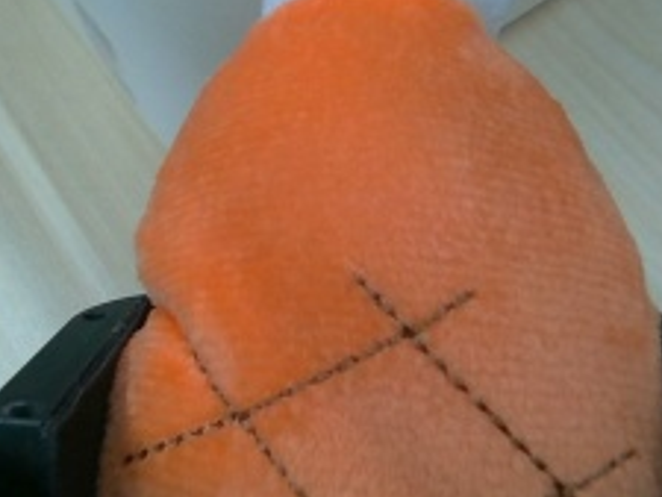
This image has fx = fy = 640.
Q: What is the range offset of the spot at pixel (584, 98) behind the spot at pixel (433, 316)?
A: Around 203 mm
Q: Guess how far the spot at pixel (22, 472) is from the lens.
A: Around 61 mm
Q: How far does the spot at pixel (539, 13) lie from the point of view of this shot?
A: Around 276 mm
Q: how far away is the spot at pixel (478, 66) from the camera in this shot
A: Around 70 mm
Q: Camera-to-spot at pixel (25, 233) range?
A: Around 228 mm
